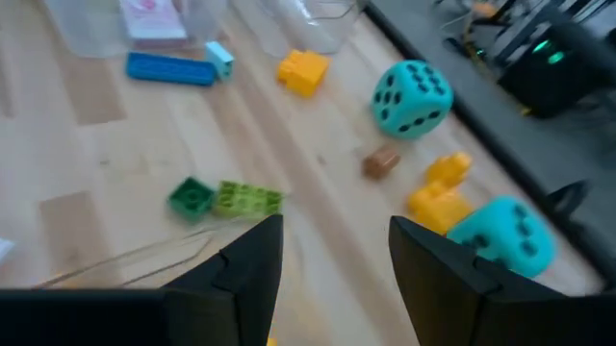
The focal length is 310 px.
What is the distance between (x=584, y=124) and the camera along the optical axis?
2770 mm

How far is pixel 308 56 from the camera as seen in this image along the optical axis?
1.490 feet

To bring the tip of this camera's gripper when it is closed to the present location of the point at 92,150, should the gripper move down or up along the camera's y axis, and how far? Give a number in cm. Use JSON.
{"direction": "up", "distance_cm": 4.2}

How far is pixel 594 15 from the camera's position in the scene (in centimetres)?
272.7

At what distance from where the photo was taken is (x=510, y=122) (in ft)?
7.87

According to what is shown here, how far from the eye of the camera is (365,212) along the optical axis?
0.37 metres

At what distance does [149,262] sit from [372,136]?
0.32 meters

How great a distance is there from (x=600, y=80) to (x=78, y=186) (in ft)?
10.19

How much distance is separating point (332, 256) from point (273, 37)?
1.191ft

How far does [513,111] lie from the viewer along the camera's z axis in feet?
8.26

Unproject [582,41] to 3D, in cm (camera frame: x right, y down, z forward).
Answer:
(198.7, -95.6, 224.1)

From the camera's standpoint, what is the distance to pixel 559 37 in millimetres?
2337

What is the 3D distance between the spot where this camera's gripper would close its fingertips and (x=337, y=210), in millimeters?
254

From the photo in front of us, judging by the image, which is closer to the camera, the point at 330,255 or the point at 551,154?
the point at 330,255

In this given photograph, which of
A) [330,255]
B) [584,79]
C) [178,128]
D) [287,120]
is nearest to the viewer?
[330,255]

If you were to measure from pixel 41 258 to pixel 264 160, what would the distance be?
21.6 centimetres

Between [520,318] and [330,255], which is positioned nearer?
[520,318]

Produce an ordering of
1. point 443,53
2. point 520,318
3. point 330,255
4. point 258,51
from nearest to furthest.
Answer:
point 520,318
point 330,255
point 258,51
point 443,53

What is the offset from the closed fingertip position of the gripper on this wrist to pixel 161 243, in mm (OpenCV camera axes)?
(-142, 44, 170)

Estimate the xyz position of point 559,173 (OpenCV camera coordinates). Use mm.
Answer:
(1812, -4, 2226)

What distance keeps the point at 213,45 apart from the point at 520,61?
2.97 meters

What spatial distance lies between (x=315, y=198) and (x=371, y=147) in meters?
0.13

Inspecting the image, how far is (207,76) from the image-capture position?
0.40 metres

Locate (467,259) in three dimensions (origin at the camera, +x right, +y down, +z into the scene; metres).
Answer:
(0.037, 0.020, 0.073)

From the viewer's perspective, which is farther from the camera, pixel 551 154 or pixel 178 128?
pixel 551 154

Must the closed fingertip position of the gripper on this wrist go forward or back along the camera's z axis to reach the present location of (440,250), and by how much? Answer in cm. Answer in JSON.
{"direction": "back", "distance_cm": 3.2}

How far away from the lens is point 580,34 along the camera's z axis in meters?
2.27
